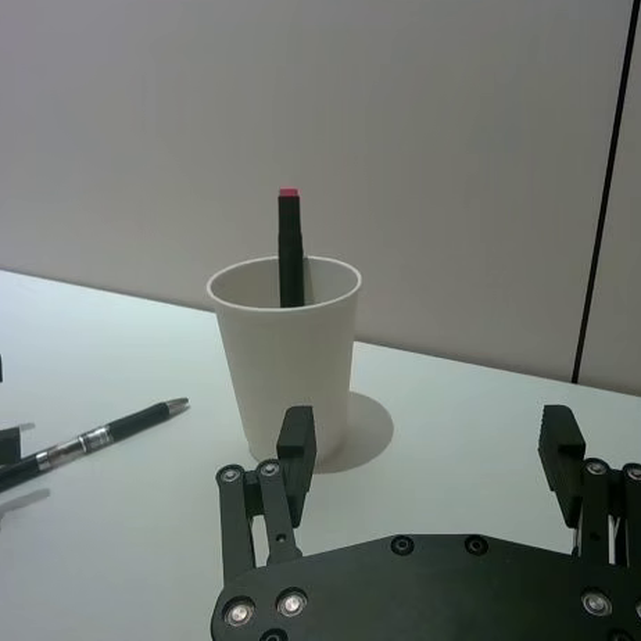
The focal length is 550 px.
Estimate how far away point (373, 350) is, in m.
0.476
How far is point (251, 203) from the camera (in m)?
0.484
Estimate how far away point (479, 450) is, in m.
0.352
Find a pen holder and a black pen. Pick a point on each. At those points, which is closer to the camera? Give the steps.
Pen holder: at (287, 355), depth ≈ 28.9 cm
Black pen: at (38, 464), depth ≈ 32.4 cm
Compare the depths: 28.9 < 32.4
Closer: pen holder
